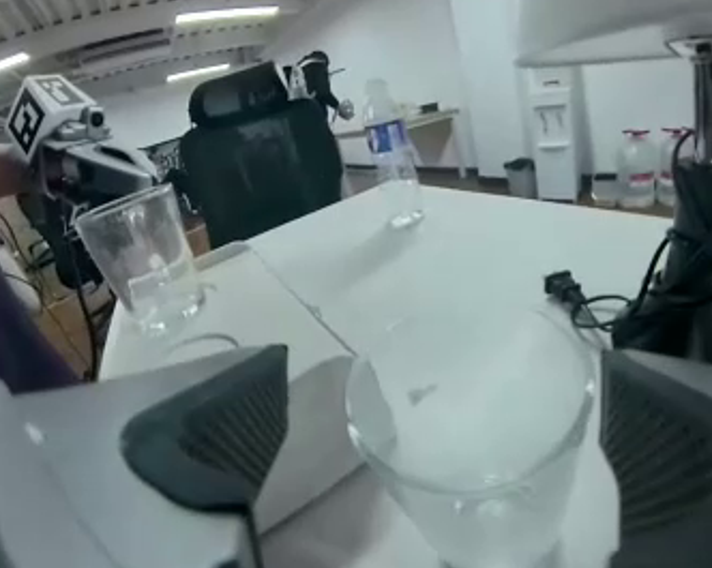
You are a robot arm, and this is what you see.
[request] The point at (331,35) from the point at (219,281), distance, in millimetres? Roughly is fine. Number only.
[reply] 4284
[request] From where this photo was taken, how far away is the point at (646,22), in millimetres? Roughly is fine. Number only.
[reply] 46
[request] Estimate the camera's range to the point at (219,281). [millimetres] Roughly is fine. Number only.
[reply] 303
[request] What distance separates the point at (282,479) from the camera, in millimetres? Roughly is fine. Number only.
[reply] 169
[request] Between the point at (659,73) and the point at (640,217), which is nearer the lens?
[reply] point at (640,217)
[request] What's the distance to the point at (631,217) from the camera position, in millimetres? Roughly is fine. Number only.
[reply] 303
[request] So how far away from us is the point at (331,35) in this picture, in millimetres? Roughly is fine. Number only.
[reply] 3328
